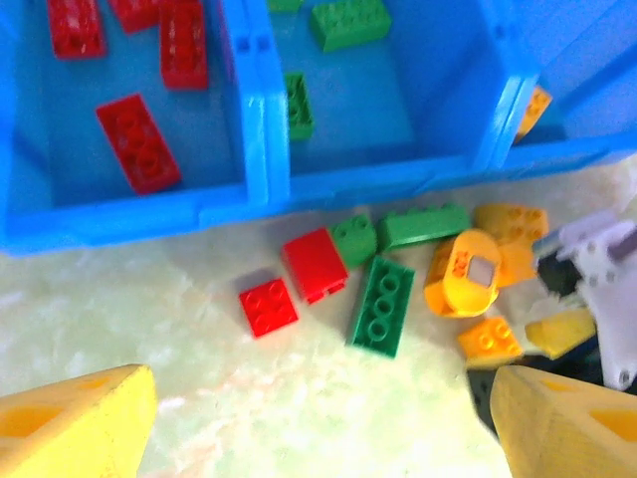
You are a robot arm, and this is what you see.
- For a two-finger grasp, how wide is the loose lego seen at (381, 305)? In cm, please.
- 3.2cm.
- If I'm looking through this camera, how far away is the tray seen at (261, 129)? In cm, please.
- 20.2cm.
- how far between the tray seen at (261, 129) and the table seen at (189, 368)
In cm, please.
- 16.0cm.
